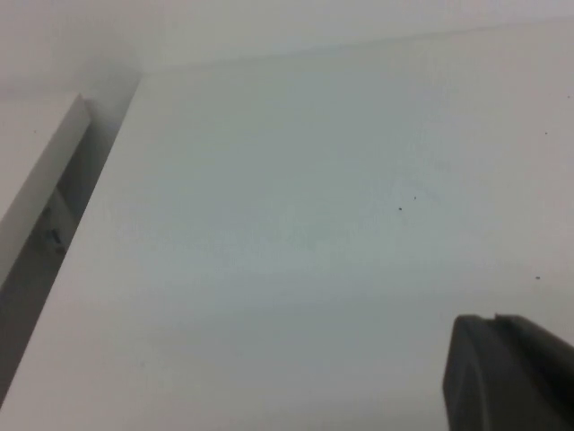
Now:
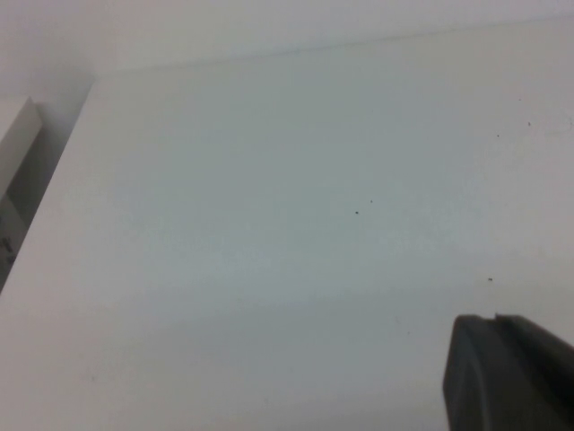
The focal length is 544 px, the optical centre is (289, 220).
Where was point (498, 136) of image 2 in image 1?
[547, 131]
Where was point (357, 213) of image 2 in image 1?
[398, 209]
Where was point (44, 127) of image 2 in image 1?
[93, 122]
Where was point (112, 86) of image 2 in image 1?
[158, 83]
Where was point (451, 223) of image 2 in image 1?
[496, 220]
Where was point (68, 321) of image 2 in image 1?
[114, 311]
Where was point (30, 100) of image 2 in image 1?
[79, 96]
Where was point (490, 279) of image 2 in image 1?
[537, 278]
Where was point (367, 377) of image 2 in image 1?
[406, 374]
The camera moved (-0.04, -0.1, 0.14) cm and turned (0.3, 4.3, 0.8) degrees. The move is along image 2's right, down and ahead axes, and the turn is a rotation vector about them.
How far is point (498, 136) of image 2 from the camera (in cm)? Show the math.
Same point in image 1: (547, 131)
Lens distortion: small
With the camera's turn undone = (547, 131) rotated by (-0.3, -4.3, -0.8) degrees = (497, 133)
Disparity in y = 133 - 136 = -3 px, too small to triangulate
Depth by eye ≈ 44.0 cm
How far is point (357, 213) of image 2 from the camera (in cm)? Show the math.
Same point in image 1: (398, 209)
Lens distortion: small
With the camera's turn undone = (398, 209) rotated by (-0.3, -4.3, -0.8) degrees = (356, 211)
Disparity in y = 211 - 213 = -2 px, too small to triangulate
Depth by eye ≈ 39.4 cm
